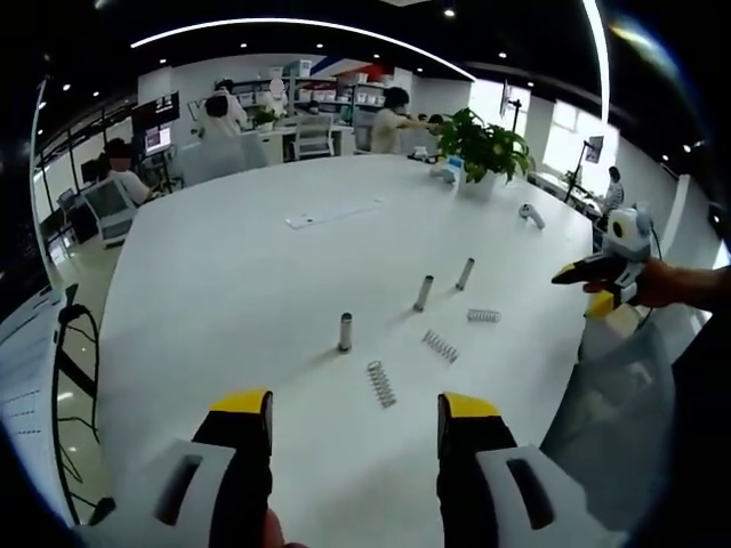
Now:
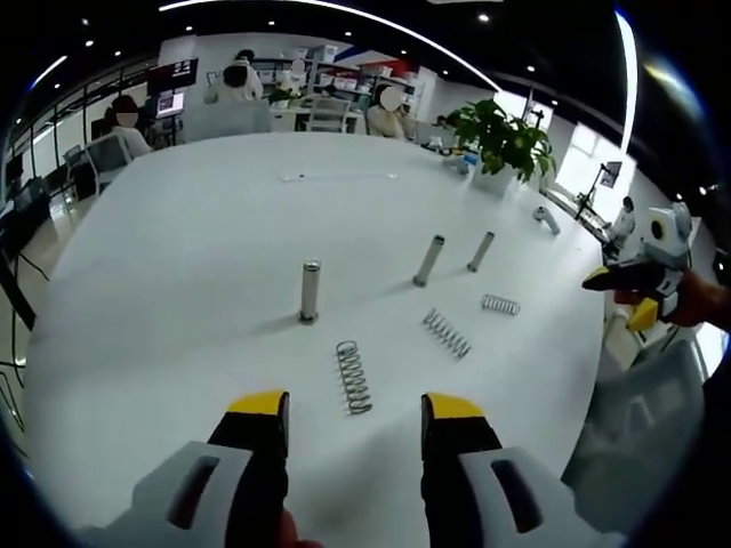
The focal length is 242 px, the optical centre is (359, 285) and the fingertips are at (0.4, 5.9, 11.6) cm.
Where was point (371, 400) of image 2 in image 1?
[395, 398]
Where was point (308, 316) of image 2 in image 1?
[345, 347]
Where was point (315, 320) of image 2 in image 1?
[350, 349]
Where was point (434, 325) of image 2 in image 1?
[431, 341]
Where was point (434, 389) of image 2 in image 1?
[447, 390]
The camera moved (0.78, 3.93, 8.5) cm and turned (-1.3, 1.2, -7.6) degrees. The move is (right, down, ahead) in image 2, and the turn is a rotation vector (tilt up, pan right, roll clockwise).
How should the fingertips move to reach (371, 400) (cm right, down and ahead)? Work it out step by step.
Match in image 1: (395, 398)
Lens distortion: small
Corrected for the turn = (395, 398) rotated by (1.3, -1.2, 7.6) degrees = (375, 395)
Shift in y = 395 - 400 = -5 px, too small to triangulate
Depth ≈ 15.4 cm
Right of the camera ≈ 0.8 cm
Down from the camera ≈ 8.0 cm
From the fingertips = (right, down, depth) - fingertips = (0.8, 8.0, 15.4) - (0.4, 5.9, 11.6) = (0.4, 2.1, 3.8) cm
Between the fingers? no
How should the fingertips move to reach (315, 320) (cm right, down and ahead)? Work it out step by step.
Match in image 1: (350, 349)
Lens distortion: too large to triangulate
Depth ≈ 19.6 cm
Right of the camera = (x - centre x) × depth / focal length = (315 - 359) × 19.6 / 242 = -3.6 cm
Down from the camera = (y - centre y) × depth / focal length = (320 - 285) × 19.6 / 242 = 2.8 cm
From the fingertips = (right, down, depth) - fingertips = (-3.6, 2.8, 19.6) - (0.4, 5.9, 11.6) = (-4.0, -3.1, 8.0) cm
Between the fingers? no
